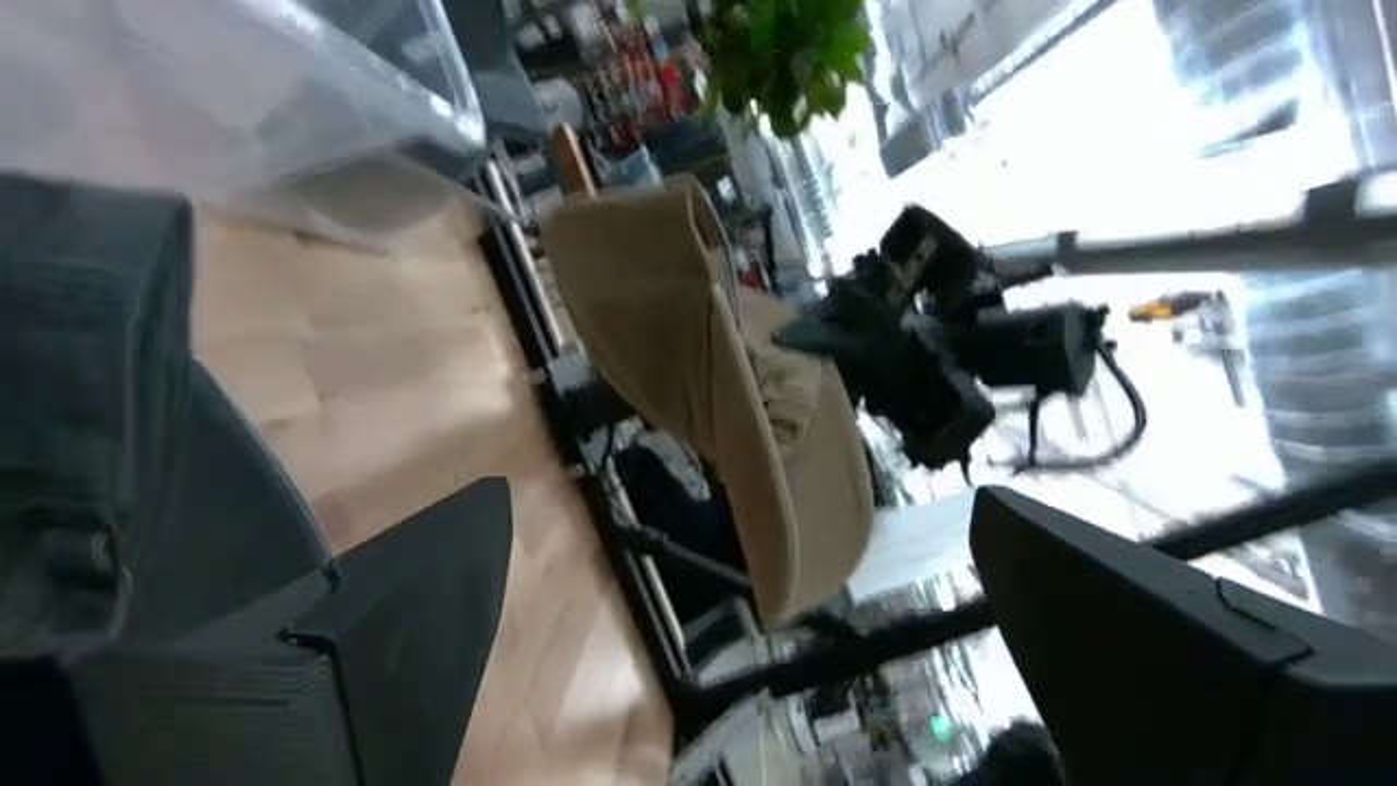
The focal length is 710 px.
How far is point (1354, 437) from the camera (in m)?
2.762
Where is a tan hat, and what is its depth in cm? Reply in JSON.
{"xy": [745, 396], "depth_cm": 28.7}
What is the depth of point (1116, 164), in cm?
364.7
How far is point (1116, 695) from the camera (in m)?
0.078
